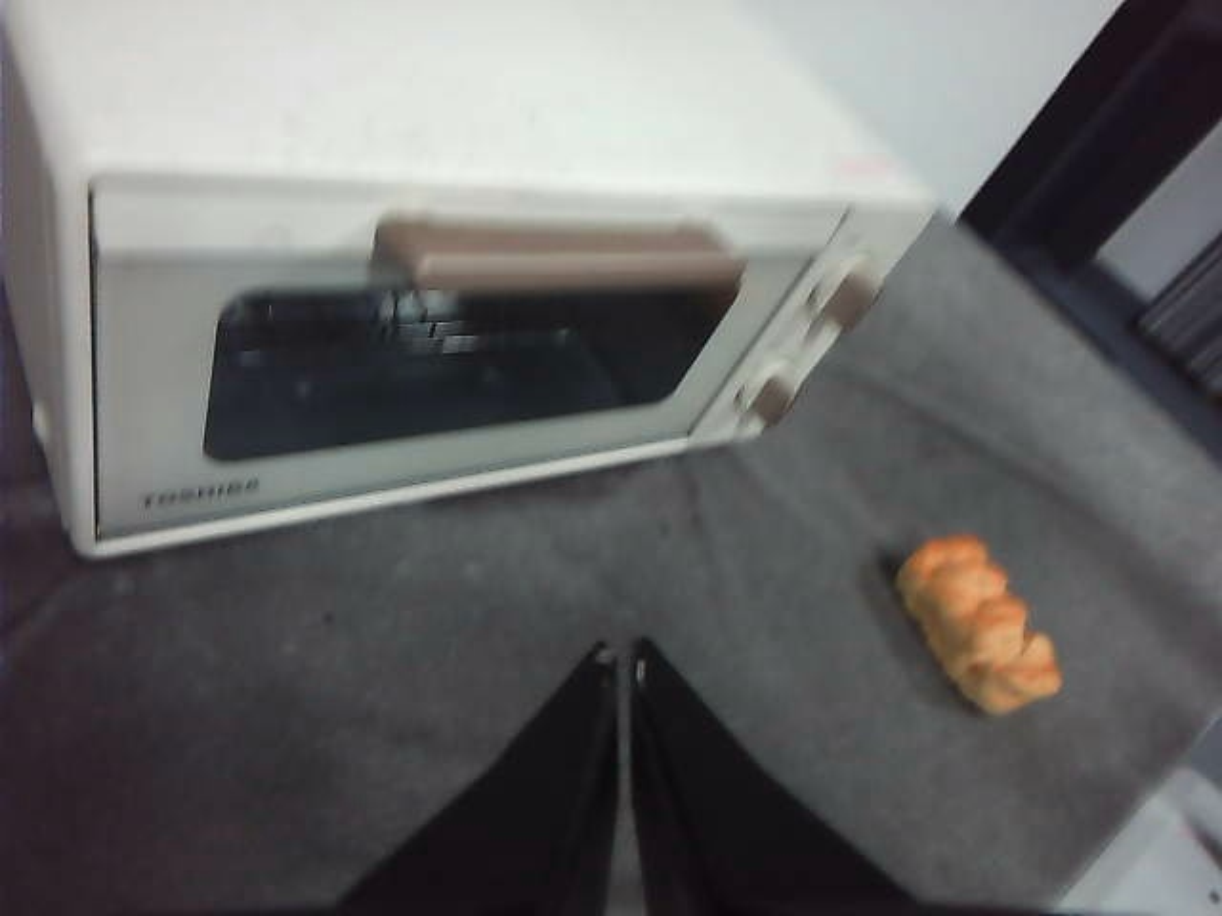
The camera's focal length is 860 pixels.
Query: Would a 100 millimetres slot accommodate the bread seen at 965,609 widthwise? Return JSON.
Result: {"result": true}
